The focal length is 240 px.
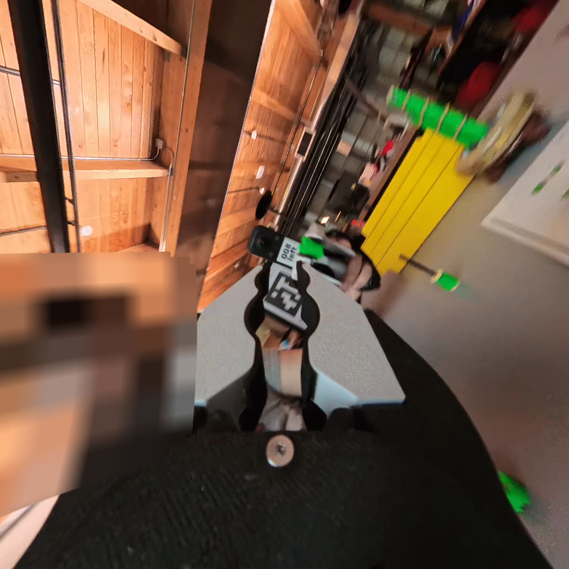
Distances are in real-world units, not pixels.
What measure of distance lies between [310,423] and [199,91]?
11.251 feet

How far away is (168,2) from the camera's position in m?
2.378

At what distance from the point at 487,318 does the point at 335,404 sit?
23.1 cm

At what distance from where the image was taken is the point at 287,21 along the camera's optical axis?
13.692 ft

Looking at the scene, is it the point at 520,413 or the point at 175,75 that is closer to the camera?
the point at 520,413

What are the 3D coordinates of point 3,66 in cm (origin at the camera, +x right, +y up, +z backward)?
(-196.3, 152.2, -166.9)

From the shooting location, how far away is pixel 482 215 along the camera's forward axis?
322mm

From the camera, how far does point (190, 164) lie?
313.5 cm

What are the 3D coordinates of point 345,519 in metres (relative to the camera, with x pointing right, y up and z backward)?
(0.010, -0.041, -0.041)

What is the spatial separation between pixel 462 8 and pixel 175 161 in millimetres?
4134

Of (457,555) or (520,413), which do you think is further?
(520,413)

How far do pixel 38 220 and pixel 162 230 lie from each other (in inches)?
54.71

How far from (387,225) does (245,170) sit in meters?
4.871

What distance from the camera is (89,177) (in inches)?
89.13

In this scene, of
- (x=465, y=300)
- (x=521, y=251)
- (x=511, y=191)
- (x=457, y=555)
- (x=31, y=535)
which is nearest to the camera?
(x=457, y=555)

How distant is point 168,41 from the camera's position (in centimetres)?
231.2

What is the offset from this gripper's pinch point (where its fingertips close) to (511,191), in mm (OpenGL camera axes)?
(275, 99, -134)

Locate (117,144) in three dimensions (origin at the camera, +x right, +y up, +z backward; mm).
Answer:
(-1840, 1543, -2635)

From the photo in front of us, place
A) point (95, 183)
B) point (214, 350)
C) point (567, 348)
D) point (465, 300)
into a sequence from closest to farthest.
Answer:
point (214, 350) → point (567, 348) → point (465, 300) → point (95, 183)

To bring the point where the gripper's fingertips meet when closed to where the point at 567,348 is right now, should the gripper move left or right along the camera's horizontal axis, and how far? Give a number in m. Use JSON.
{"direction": "right", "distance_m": 0.177}

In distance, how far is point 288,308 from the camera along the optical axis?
3.344 feet

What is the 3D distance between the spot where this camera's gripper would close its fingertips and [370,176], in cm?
446.0

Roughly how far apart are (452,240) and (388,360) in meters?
0.381

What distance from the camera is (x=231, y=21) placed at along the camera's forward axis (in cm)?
234.9

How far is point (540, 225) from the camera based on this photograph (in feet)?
0.706

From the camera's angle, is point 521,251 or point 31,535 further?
point 31,535

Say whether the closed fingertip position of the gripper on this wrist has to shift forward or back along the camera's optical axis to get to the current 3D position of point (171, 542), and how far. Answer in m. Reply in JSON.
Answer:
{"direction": "back", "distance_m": 0.114}
